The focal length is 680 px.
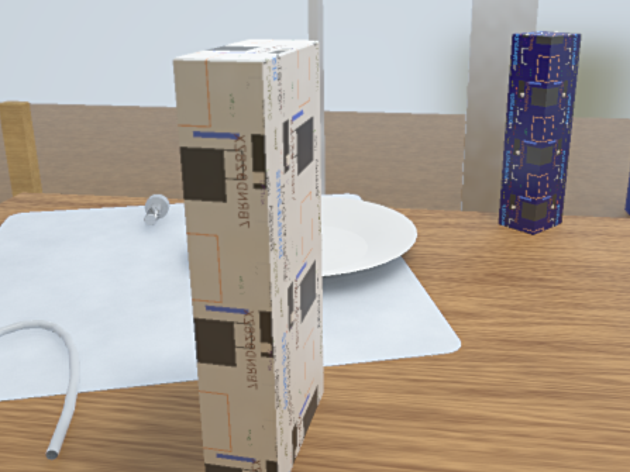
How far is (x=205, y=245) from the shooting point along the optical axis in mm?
284

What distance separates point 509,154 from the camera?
2.055 feet

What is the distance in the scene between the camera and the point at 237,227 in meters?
0.277

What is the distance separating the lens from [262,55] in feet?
0.868

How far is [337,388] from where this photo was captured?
404 millimetres

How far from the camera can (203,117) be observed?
0.866 feet

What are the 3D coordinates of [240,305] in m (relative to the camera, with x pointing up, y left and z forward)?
(-0.029, 0.031, 0.289)

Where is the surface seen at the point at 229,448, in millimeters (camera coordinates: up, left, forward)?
(-96, 39, 318)

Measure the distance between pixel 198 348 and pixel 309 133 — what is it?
4.37 inches

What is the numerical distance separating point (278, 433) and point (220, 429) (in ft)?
0.087

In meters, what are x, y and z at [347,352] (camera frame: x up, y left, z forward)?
(-0.074, -0.021, 0.439)

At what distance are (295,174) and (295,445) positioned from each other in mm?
136

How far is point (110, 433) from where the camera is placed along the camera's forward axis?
371mm

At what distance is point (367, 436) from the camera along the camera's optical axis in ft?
1.187

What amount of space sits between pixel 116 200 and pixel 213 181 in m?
0.506

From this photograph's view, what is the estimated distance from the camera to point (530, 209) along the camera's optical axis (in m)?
0.623
